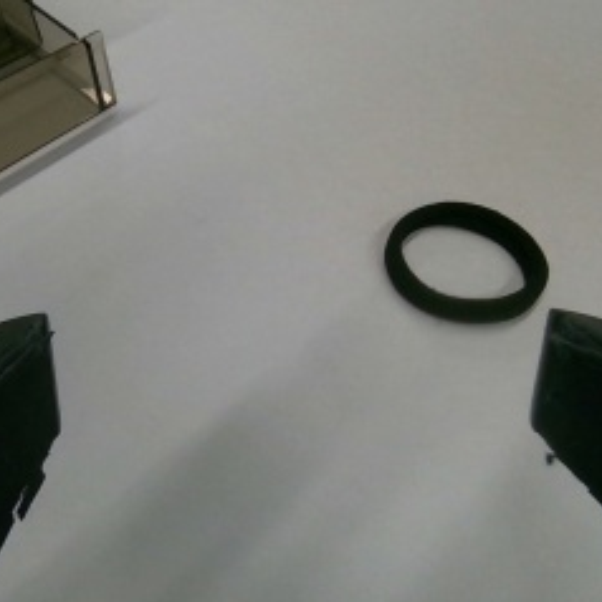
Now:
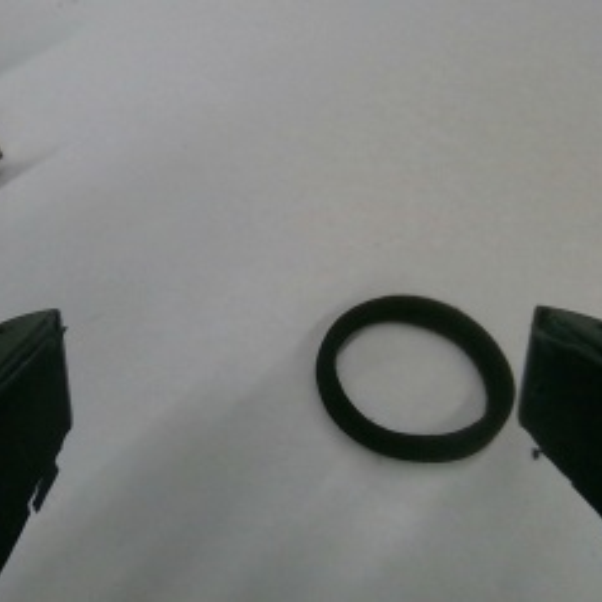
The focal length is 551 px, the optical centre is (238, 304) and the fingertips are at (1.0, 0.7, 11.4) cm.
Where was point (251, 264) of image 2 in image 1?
[327, 182]
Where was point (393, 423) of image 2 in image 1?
[450, 290]
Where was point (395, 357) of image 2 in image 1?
[449, 248]
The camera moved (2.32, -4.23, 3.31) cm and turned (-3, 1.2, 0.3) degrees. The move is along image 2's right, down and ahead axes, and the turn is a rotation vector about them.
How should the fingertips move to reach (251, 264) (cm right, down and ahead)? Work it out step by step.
Same point in image 1: (327, 182)
Lens distortion: small
With the camera's turn undone = (327, 182) rotated by (3, -1.2, -0.3) degrees = (316, 151)
Shift in y = 151 − 264 = -113 px
Pixels from centre = 151 − 304 = -153 px
Depth = (focal length × move down − pixels from centre × move ahead) ÷ shift = (551 × (-4.23) − (-153) × 3.31) ÷ (-113) = (-2330.73 − (-506.43)) ÷ (-113) = -1824.3 ÷ (-113) = 16.1 cm
Right of the camera = (x − centre x) × depth ÷ focal length = (251 − 238) × 16.1 ÷ 551 = 0.4 cm
Down from the camera = (y − centre y) × depth ÷ focal length = (264 − 304) × 16.1 ÷ 551 = -1.2 cm
Offset = (right, down, depth) − fingertips = (0.4, -1.2, 16.1) − (1.0, 0.7, 11.4) = (-0.6, -1.9, 4.7) cm
Is that point where the fingertips would close? no
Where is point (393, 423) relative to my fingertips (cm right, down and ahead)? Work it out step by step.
Same point in image 1: (450, 290)
Lens distortion: small
With the camera's turn undone = (450, 290) rotated by (3, -1.2, -0.3) degrees = (437, 260)
Shift in y = 260 − 423 = -163 px
Pixels from centre = 260 − 304 = -44 px
Depth = (focal length × move down − pixels from centre × move ahead) ÷ shift = (551 × (-4.23) − (-44) × 3.31) ÷ (-163) = (-2330.73 − (-145.64)) ÷ (-163) = -2185.09 ÷ (-163) = 13.4 cm
Right of the camera = (x − centre x) × depth ÷ focal length = (393 − 238) × 13.4 ÷ 551 = 3.8 cm
Down from the camera = (y − centre y) × depth ÷ focal length = (423 − 304) × 13.4 ÷ 551 = 2.9 cm
Offset = (right, down, depth) − fingertips = (3.8, 2.9, 13.4) − (1.0, 0.7, 11.4) = (2.8, 2.2, 2.0) cm
Is that point where the fingertips would close? no
